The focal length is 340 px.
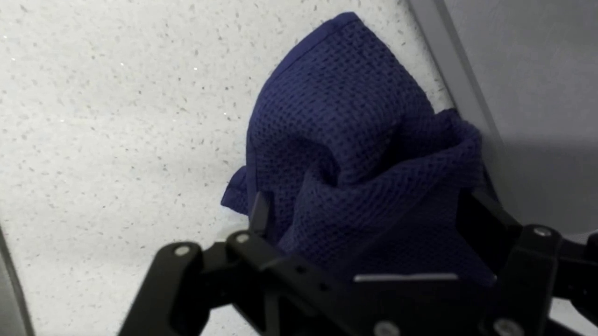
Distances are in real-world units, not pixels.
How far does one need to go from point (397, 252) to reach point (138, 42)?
19.5 cm

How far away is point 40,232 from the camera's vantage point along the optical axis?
0.256 metres

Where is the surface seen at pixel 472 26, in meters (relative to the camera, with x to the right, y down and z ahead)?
(0.096, -0.078, 0.193)

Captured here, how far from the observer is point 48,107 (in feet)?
0.722

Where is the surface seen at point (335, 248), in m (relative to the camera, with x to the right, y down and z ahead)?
(0.017, 0.042, 0.170)

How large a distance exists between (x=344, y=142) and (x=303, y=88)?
3.7 cm

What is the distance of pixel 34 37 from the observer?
0.205 metres

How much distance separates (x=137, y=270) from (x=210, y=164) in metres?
0.113

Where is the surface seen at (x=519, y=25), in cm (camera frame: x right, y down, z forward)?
(12.3, -7.8, 19.3)

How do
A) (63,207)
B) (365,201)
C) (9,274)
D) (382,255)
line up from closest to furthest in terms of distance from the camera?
(365,201) < (382,255) < (63,207) < (9,274)

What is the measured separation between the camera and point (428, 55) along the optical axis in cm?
20.2

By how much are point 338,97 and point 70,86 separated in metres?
0.171

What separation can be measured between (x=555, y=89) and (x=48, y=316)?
1.355ft

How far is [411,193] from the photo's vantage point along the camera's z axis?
160 millimetres

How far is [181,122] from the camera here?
0.221 m

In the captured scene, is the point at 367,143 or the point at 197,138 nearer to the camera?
the point at 367,143

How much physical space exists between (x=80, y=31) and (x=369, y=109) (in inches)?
6.95

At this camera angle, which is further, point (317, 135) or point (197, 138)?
point (197, 138)

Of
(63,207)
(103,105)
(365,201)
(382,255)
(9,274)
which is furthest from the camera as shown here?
(9,274)

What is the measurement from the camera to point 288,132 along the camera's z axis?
0.577 ft

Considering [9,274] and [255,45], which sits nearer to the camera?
[255,45]

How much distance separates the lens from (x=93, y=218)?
0.250m

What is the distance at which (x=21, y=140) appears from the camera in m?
0.229
